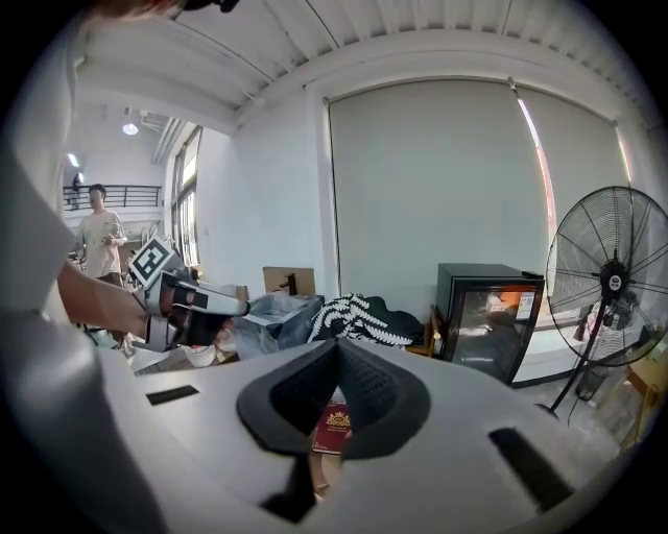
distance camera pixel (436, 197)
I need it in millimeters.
I'd say 980 mm.
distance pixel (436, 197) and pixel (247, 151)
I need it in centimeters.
About 196.9 cm apart.
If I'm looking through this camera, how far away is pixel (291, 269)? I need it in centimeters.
Roughly 133.0 cm.
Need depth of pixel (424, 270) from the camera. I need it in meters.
Maybe 1.092 m.
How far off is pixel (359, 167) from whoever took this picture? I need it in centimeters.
Roughly 119.1 cm from the viewpoint.
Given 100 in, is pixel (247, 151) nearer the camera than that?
yep
